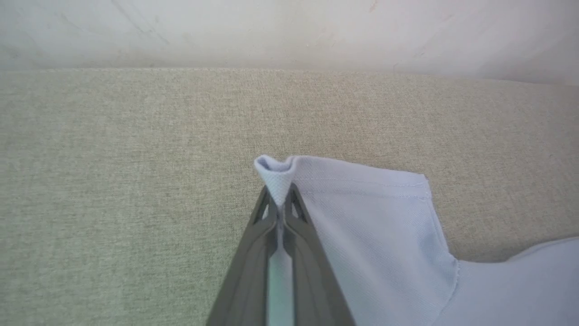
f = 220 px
**Question:** Is pixel x=176, y=205 in front of pixel x=345, y=47, as seen from the camera?
**Answer:** Yes

**Question:** If I'm looking through this camera, how far away is pixel x=170, y=98?
**Answer:** 18.1 cm

**Question:** Say the depth of pixel x=329, y=191.
**Answer:** 15.9 cm

**Question:** So how far away from us is pixel x=95, y=141 in this picture?
**Answer:** 15.5 cm

**Question:** How far away from the viewer does pixel x=238, y=188 sit?
**Answer:** 15.7 cm

